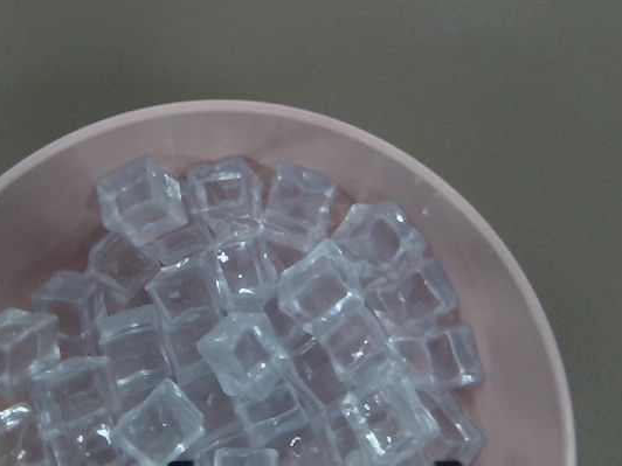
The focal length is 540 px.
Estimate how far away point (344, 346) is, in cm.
19.4
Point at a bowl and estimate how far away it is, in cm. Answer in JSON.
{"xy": [32, 225], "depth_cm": 17.8}
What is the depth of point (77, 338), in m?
0.194
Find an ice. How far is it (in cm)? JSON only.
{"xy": [8, 349], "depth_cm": 18.1}
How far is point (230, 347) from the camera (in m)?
0.188
